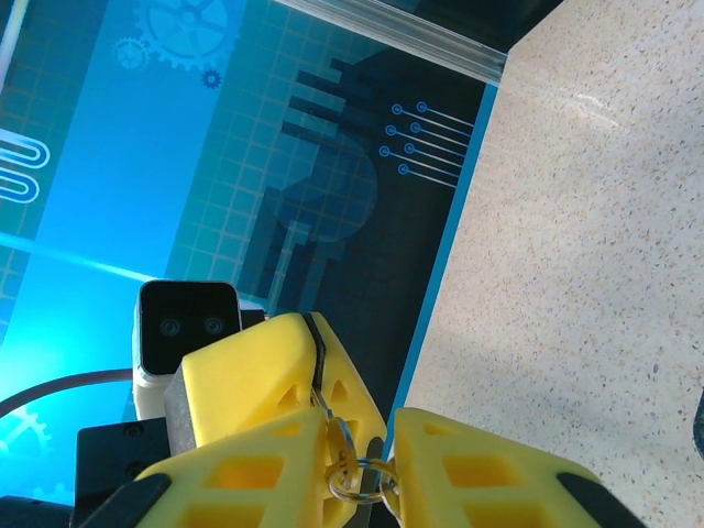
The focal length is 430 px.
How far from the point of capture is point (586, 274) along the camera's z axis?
1.135ft

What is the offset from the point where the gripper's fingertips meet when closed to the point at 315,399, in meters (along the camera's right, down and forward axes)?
(-0.011, -0.003, 0.010)

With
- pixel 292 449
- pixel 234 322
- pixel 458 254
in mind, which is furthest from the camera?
pixel 458 254

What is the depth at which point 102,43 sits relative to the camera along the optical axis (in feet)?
2.100

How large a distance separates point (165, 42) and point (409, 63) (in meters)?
0.387

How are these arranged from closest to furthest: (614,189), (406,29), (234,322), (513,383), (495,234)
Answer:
(234,322) → (614,189) → (513,383) → (495,234) → (406,29)

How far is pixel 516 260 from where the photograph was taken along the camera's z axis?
0.460 metres

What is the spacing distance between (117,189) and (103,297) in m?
0.165

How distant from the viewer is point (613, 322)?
0.305 metres

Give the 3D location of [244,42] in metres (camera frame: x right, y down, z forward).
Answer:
(-0.172, -0.356, 0.673)

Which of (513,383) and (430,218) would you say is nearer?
(513,383)

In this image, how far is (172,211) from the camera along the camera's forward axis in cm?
66.4

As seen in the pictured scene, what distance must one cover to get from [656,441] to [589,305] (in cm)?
11.2

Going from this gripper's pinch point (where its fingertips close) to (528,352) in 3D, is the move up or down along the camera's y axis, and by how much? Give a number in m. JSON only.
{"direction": "down", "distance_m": 0.042}

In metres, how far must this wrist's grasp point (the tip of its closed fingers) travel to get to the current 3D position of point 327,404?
0.014

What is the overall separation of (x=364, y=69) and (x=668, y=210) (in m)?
0.541

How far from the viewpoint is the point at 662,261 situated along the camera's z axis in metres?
0.280

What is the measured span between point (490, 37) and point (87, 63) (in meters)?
0.619

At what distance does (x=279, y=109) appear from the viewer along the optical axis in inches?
27.00

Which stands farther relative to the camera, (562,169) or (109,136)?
(109,136)

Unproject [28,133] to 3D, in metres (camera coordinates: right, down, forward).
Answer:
(-0.478, -0.198, 0.625)

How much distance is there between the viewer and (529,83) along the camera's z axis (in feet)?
1.816

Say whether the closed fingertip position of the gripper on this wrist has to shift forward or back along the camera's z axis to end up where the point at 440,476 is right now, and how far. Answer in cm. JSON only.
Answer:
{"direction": "back", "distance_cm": 3.0}

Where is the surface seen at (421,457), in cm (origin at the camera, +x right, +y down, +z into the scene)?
(1.1, 3.0, 6.8)

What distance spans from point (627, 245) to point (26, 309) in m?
0.759

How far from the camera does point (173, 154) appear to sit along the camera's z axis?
0.661m

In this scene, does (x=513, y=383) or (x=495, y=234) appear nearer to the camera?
(x=513, y=383)
